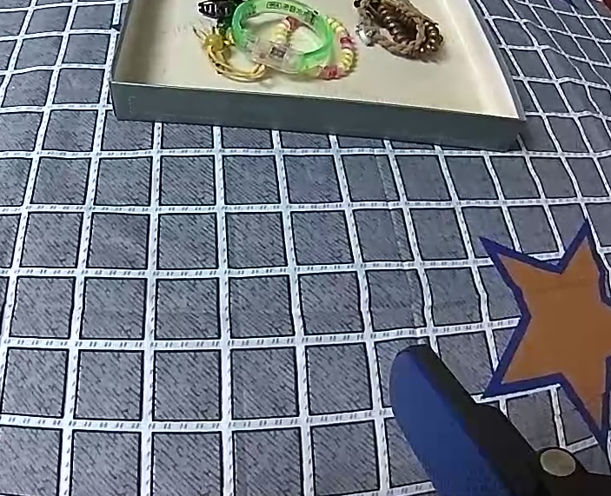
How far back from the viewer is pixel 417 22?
406mm

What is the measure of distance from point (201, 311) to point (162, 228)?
5.6 centimetres

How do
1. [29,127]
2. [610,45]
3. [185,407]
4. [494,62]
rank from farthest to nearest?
[610,45]
[494,62]
[29,127]
[185,407]

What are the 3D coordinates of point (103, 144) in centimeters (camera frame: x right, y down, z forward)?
(-12.9, -6.7, 32.3)

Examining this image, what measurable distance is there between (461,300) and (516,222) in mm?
80

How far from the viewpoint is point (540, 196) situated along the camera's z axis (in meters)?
0.371

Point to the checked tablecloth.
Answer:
[159, 258]

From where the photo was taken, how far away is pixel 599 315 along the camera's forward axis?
330 mm

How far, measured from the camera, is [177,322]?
0.274 meters

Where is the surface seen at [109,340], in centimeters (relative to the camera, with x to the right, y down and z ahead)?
(-10.0, 5.0, 26.2)

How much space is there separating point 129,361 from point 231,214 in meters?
0.106

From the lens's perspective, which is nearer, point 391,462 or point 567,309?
point 391,462

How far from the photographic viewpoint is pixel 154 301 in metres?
0.278

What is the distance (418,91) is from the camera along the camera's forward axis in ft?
1.298

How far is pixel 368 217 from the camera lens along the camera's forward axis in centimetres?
33.1

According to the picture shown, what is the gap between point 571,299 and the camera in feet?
1.087

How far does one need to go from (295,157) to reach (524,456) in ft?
0.925
